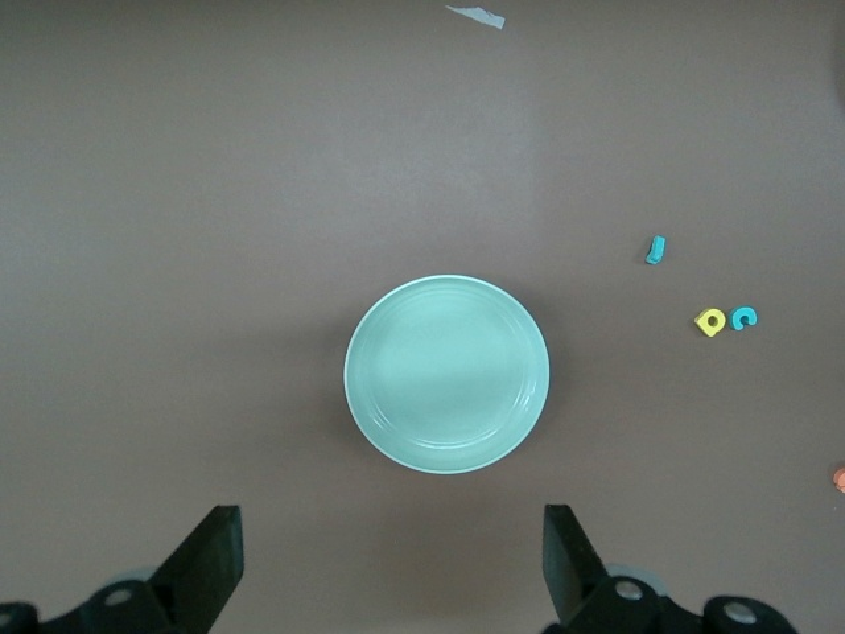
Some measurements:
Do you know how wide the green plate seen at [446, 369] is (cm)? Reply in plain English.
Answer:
The real width of the green plate seen at [446, 369] is roughly 19 cm.
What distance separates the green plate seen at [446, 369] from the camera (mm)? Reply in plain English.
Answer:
Measured from the camera, the green plate seen at [446, 369] is 509 mm away.
